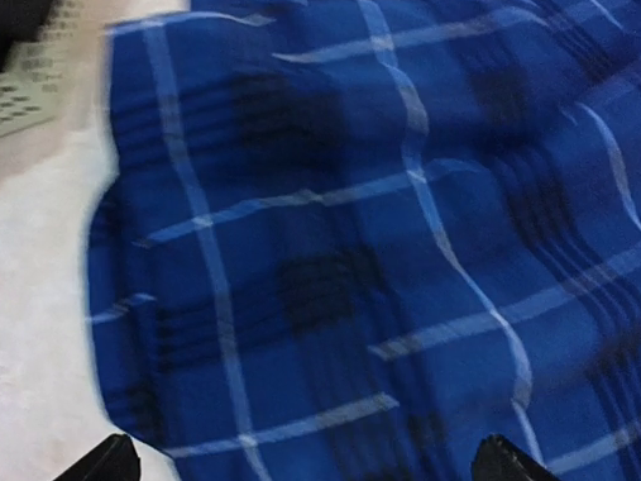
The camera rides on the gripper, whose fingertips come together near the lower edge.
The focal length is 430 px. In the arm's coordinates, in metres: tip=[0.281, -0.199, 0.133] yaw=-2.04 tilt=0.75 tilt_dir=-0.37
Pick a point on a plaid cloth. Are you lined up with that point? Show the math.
Plaid cloth: pixel (401, 227)
Spot straight below the gripper: (327, 420)
Error right in the picture ≈ 0.041 m
Error up in the picture ≈ 0.102 m
Picture right, in the arm's axes = (cos(yaw), sin(yaw)) = (cos(-2.04), sin(-2.04)) = (-0.452, -0.892)
Picture up, in the arm's axes = (-sin(yaw), cos(yaw)) = (0.892, -0.452)
Move = error right · picture right + error up · picture up = 0.041 · (-0.452, -0.892) + 0.102 · (0.892, -0.452) = (0.072, -0.083) m
Goal = tip + move = (0.281, -0.199) + (0.072, -0.083) = (0.353, -0.282) m
Length of the move = √(0.072² + (-0.083)²) = 0.110 m
Lined up (within 0.02 m)? 0.110 ≥ 0.02, so no
